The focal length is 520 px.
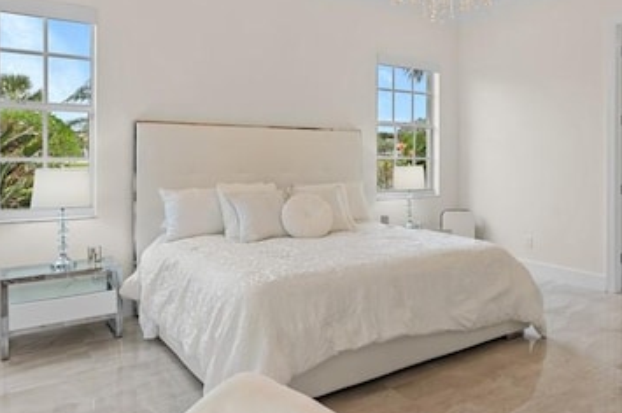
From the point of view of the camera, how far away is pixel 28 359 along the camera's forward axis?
141 inches

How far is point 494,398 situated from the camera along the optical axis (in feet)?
8.51

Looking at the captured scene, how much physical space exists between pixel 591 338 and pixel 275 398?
9.74 ft

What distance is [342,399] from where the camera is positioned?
2.75 m

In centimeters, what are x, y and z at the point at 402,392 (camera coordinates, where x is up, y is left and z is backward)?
(-98, -50, -276)

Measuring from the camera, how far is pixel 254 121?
4.63 m

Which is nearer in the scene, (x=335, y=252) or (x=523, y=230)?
(x=335, y=252)

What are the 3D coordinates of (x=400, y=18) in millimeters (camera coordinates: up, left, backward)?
(1999, -956, -5271)

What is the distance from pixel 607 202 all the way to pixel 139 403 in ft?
12.5

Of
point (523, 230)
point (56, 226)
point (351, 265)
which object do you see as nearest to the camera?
point (351, 265)

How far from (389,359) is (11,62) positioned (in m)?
3.23

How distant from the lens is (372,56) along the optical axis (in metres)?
5.15

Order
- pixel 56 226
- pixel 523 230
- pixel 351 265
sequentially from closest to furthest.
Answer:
pixel 351 265
pixel 56 226
pixel 523 230

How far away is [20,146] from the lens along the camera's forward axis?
4003 millimetres

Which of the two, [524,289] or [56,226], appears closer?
[524,289]

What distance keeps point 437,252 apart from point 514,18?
322cm

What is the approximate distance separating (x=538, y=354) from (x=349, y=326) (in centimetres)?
131

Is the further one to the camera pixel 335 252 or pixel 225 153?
pixel 225 153

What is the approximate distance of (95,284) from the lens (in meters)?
3.85

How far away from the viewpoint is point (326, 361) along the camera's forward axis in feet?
8.83

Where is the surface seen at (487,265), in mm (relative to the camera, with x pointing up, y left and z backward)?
(-370, -1120, -3142)

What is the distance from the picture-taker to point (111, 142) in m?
4.10

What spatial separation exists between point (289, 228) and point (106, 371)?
1378 millimetres
